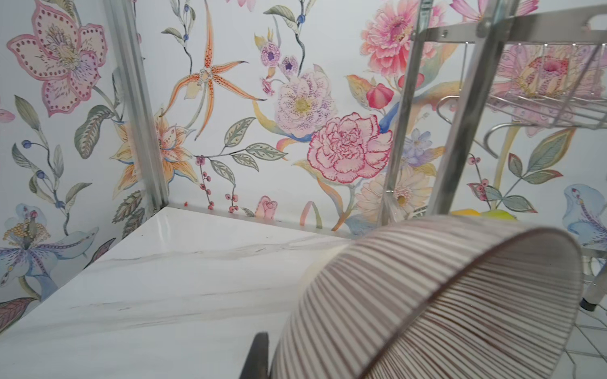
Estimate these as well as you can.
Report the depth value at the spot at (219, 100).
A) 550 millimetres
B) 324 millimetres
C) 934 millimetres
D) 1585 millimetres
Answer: A
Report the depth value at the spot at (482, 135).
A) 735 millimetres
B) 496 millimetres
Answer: B
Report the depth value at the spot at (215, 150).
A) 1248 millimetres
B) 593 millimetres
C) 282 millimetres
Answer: B
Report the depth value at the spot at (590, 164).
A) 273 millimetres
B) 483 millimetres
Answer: B
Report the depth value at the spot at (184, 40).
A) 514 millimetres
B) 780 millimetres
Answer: A
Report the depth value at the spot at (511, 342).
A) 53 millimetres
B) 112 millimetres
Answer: B
